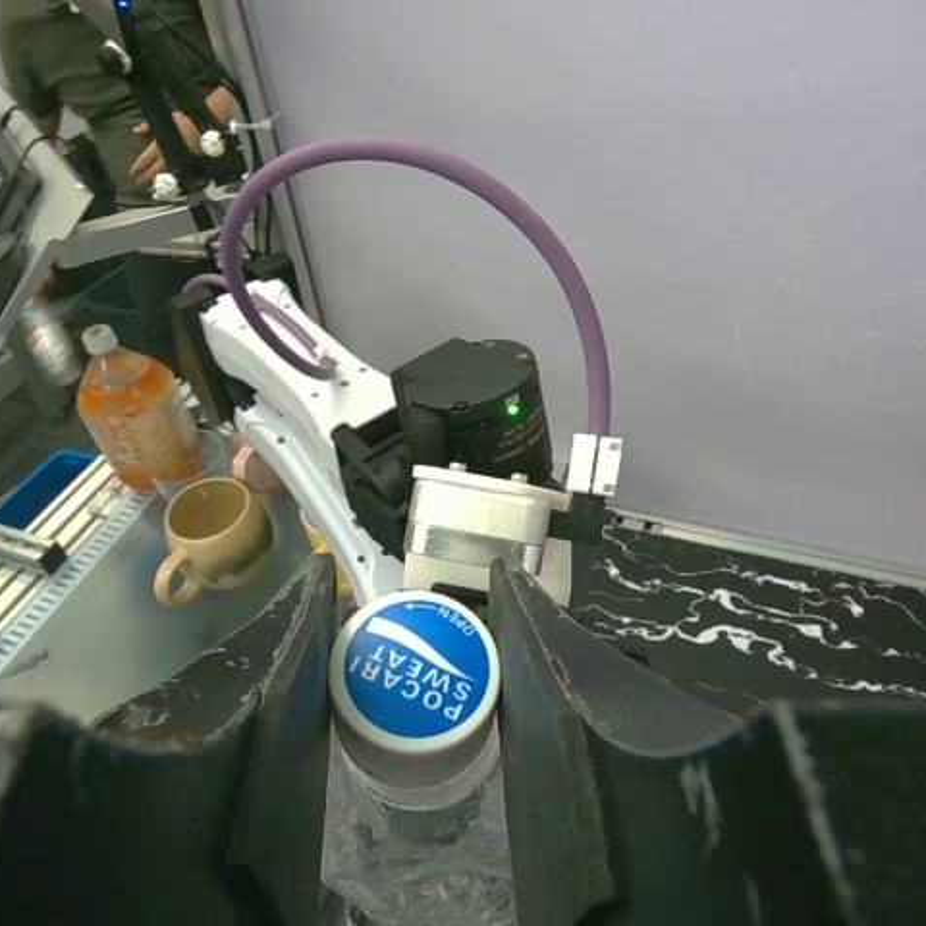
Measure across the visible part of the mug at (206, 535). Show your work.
True size ≈ 10.9 cm
Endpoints: (191, 485), (222, 589)
Size in the image = √((222 − 191)² + (589 − 485)²) = 109 px
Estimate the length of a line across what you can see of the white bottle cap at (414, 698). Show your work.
True size ≈ 3.1 cm
Endpoints: (414, 591), (414, 788)
Size in the image = 788 − 591 = 197 px
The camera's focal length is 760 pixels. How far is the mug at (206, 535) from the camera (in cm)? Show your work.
Depth = focal length × true size / size in the image = 760 × 10.9 / 109 = 76.0 cm
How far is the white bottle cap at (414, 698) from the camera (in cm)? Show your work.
Depth = focal length × true size / size in the image = 760 × 3.1 / 197 = 12.0 cm
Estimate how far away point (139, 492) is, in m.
0.90
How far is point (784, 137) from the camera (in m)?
0.54
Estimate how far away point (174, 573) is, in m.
0.71
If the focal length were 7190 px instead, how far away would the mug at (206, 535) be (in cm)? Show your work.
Depth = focal length × true size / size in the image = 7190 × 10.9 / 109 = 719.0 cm
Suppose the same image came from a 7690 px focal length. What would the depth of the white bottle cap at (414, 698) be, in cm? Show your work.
Depth = focal length × true size / size in the image = 7690 × 3.1 / 197 = 121.0 cm
